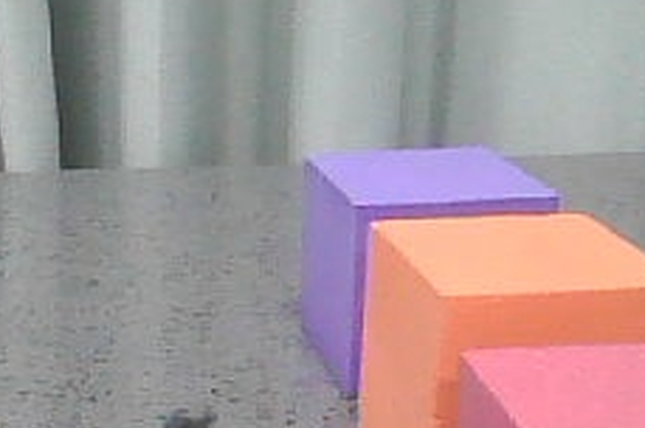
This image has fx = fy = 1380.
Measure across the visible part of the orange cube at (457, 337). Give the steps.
Real span ≈ 8.0 cm
Opposite edges: (361, 417), (598, 223)
Span in pixels = √((598 - 361)² + (417 - 223)²) = 306 px
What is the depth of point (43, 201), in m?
0.607
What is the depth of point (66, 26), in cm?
66.2
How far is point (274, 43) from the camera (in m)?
0.672
